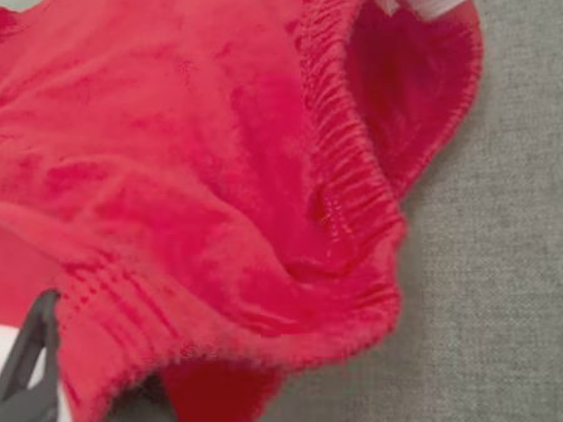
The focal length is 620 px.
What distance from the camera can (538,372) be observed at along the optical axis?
162 millimetres

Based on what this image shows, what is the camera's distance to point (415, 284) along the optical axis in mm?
186

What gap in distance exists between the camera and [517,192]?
0.640 ft

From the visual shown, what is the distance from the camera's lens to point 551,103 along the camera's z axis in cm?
21.3

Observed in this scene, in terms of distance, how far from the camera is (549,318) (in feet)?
0.56

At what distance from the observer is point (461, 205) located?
0.20 meters

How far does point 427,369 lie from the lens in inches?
6.67

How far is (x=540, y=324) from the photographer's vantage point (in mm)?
169

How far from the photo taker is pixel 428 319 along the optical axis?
0.18 metres

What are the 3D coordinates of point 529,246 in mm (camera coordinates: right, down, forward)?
(63, 10, 183)
